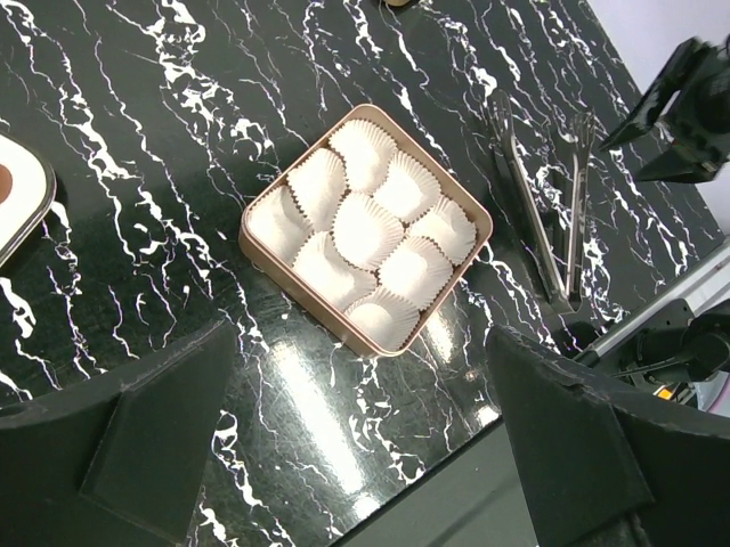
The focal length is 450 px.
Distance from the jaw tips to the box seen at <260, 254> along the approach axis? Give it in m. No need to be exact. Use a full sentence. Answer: The box seen at <260, 254> lies ahead of the gripper tips, along the gripper axis, by 0.18 m.
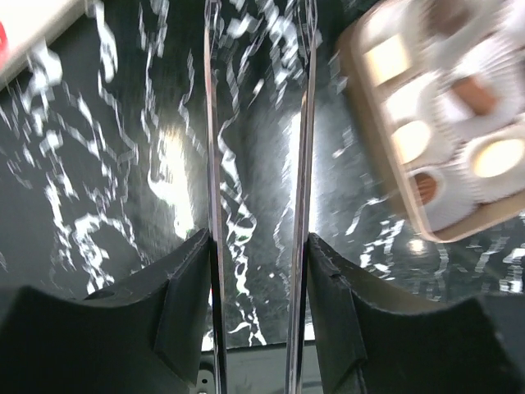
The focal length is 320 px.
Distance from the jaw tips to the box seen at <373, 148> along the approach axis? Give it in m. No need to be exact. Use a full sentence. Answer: The box seen at <373, 148> lies ahead of the gripper tips, along the gripper axis, by 0.13 m.
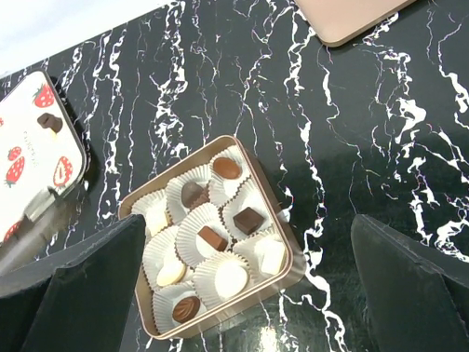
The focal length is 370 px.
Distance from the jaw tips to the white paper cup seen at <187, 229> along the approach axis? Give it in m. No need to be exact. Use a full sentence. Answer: The white paper cup seen at <187, 229> lies ahead of the gripper tips, along the gripper axis, by 0.16 m.
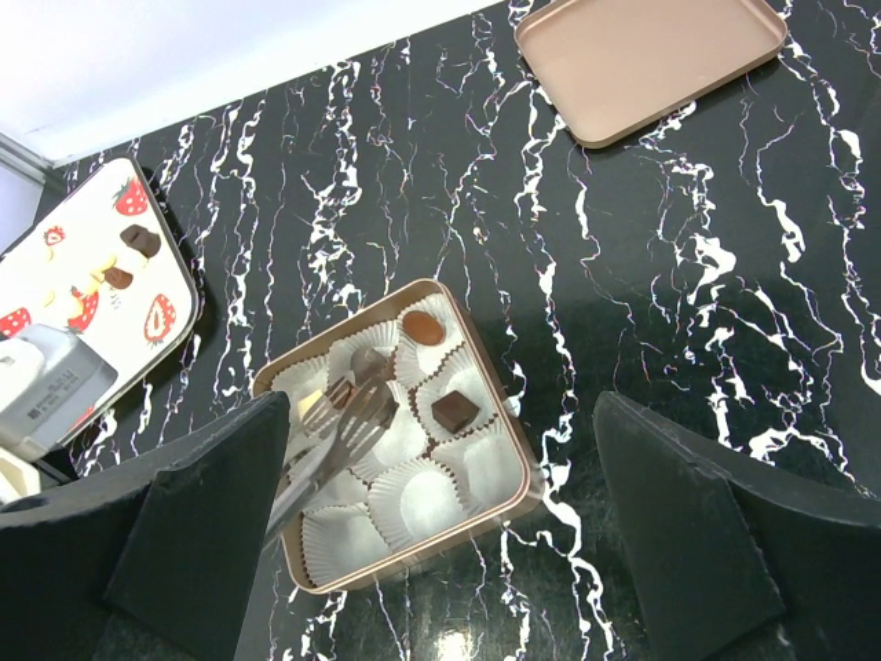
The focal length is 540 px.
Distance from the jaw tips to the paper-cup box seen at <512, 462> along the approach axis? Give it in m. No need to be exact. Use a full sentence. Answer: The paper-cup box seen at <512, 462> lies ahead of the gripper tips, along the gripper axis, by 0.10 m.
